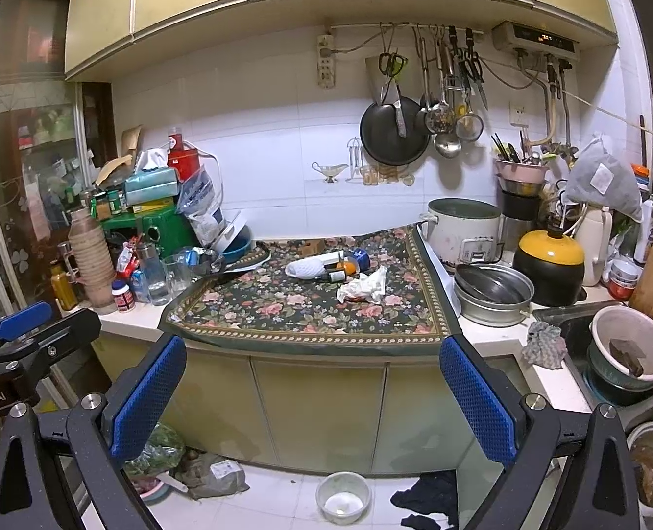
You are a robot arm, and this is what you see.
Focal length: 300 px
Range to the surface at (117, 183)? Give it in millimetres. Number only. 862
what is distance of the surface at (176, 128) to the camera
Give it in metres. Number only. 0.958
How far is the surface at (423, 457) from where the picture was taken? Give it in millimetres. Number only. 836
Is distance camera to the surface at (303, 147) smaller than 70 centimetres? No.
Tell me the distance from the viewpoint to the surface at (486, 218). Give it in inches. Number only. 30.0
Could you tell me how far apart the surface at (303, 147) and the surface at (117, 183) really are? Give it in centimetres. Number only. 69.9
